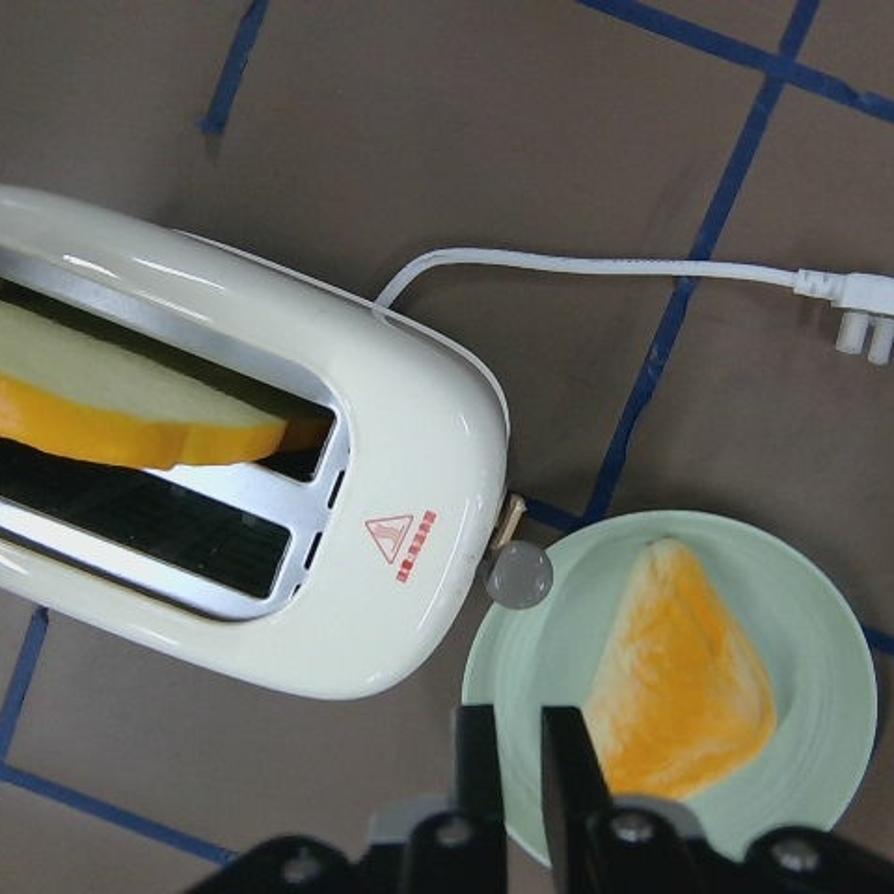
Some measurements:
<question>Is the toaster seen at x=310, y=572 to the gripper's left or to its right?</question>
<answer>The toaster seen at x=310, y=572? left.</answer>
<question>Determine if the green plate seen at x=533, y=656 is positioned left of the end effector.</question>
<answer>no</answer>
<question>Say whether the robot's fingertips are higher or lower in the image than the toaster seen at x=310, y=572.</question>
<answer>In the image, the robot's fingertips appear lower than the toaster seen at x=310, y=572.</answer>
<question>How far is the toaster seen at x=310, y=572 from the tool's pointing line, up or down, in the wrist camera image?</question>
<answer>Go 0.4 centimeters up.</answer>
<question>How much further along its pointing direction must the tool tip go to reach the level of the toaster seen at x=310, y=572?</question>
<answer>About 12.0 centimeters along the axis.</answer>
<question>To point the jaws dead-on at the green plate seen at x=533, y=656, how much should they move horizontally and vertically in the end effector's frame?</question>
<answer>Shift 2.8 centimeters right and 7.7 centimeters down.</answer>
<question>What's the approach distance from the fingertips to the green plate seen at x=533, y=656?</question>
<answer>26.8 centimeters ahead.</answer>
